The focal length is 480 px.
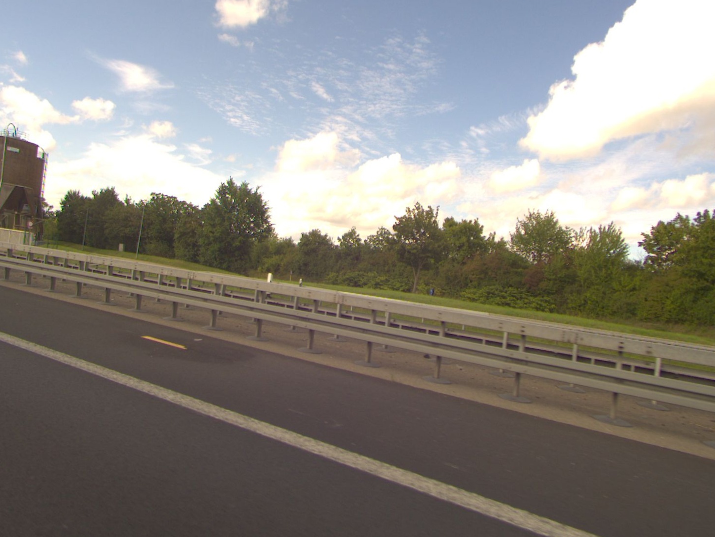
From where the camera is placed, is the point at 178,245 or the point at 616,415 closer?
the point at 616,415

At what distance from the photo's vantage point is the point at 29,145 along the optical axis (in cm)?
7540

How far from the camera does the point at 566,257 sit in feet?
177

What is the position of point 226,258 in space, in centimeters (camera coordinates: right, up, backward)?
(-1718, 120, -6297)

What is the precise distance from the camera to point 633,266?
165 feet

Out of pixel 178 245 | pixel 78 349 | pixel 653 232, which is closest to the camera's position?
pixel 78 349

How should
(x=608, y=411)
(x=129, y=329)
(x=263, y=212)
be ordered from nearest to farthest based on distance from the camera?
(x=608, y=411) < (x=129, y=329) < (x=263, y=212)

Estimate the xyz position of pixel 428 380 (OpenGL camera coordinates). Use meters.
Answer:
(1.19, -1.81, -8.16)

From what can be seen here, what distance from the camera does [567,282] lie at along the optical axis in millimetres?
51002

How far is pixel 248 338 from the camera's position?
10092 mm

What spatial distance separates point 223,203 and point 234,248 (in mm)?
5727

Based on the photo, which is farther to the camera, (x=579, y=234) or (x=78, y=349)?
(x=579, y=234)

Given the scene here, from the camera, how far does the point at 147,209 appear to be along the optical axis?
7601cm

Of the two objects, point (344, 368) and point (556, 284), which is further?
point (556, 284)

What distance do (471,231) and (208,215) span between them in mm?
34182

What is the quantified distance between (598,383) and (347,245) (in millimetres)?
70497

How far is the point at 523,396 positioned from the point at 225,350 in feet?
16.4

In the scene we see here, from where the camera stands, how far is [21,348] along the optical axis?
6389 millimetres

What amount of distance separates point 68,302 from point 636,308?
47.4m

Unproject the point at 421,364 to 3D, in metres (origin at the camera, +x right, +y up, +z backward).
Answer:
(1.30, -1.89, -9.89)

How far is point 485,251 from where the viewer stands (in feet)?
207

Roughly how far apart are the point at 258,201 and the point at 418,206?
95.0 feet

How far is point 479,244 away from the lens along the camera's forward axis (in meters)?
63.4
